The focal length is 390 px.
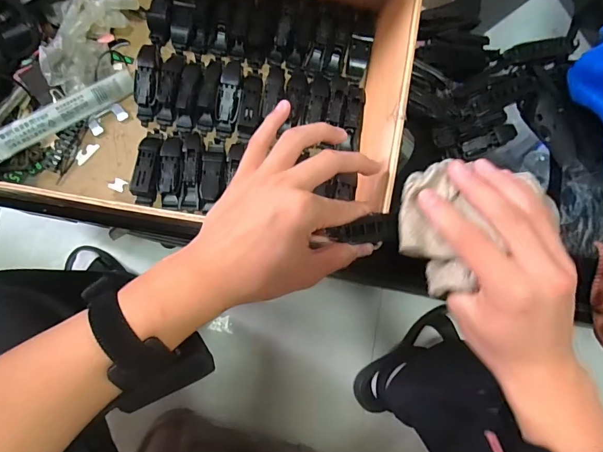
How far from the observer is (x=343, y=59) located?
42.9 centimetres

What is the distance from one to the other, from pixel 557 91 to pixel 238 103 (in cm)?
34.2

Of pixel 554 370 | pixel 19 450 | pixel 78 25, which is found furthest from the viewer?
pixel 78 25

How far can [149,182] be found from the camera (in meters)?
0.365

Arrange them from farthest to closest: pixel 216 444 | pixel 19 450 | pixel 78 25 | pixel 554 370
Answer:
1. pixel 216 444
2. pixel 78 25
3. pixel 554 370
4. pixel 19 450

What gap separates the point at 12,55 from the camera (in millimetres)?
361

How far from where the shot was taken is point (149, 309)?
23.6cm

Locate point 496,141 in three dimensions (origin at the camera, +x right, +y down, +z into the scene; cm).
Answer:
(20.1, -8.7, 42.2)

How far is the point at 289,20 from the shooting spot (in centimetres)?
41.4

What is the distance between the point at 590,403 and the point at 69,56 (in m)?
0.514

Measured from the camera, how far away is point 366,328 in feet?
2.687

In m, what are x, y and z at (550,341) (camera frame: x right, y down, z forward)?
(0.155, 0.072, 0.257)

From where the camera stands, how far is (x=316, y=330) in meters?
0.827

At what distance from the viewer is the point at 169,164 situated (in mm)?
371

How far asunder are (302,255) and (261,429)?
66.7cm

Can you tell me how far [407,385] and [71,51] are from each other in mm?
675

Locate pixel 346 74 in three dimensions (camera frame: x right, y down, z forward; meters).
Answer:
(0.048, -0.164, 0.432)

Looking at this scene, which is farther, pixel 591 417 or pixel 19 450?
pixel 591 417

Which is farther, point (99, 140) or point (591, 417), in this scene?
point (99, 140)

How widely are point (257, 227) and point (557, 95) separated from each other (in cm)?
38.7

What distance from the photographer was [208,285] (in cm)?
24.6

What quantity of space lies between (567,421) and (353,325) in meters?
0.569

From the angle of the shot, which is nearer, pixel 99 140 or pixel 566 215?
pixel 99 140
